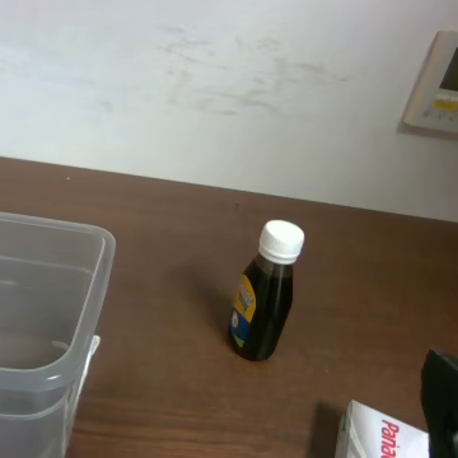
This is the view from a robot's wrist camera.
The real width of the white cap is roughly 29 millimeters.
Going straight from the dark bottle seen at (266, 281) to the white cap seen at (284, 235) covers 37 millimeters.
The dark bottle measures 39 millimeters across.
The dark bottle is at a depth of 305 millimeters.
